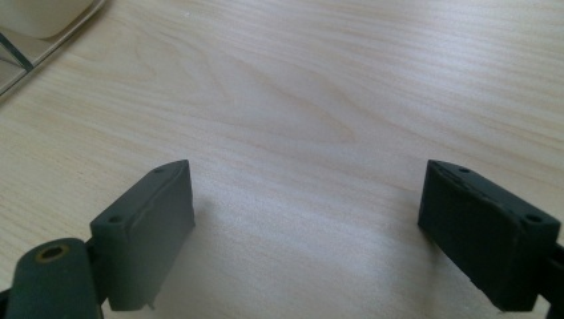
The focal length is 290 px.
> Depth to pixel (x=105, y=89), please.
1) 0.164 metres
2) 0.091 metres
1)
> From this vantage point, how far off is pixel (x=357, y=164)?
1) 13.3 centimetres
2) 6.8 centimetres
1)
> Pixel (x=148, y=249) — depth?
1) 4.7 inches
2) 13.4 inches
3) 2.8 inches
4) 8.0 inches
3)
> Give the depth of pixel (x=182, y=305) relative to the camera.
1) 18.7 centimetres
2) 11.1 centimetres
2)
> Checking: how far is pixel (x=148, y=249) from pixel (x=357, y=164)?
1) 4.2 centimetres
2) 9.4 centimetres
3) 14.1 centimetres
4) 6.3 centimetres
2)
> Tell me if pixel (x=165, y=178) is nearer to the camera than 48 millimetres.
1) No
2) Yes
1)
